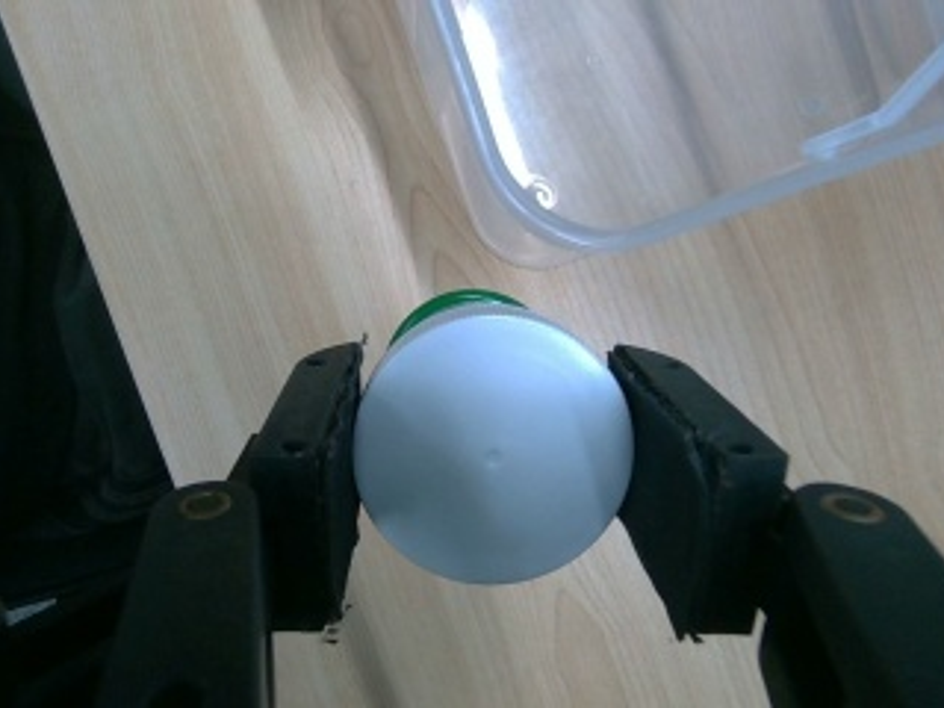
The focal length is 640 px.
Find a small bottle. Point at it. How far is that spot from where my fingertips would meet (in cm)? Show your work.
Where the fingertips would meet: pixel (480, 390), depth: about 11.2 cm
Small bottle: pixel (494, 449), depth: about 8.6 cm
Forward = object depth - fingertip depth = 8.6 - 11.2 = -2.6 cm
Right of the fingertips: about 0.0 cm
Down from the fingertips: about 0.6 cm
Total distance = sqrt(forward^2 + right^2 + down^2) = sqrt((-2.6)^2 + 0.0^2 + 0.6^2) = 2.7 cm
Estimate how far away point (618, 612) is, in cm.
26.6
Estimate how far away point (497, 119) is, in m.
0.261
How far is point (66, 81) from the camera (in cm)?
25.7
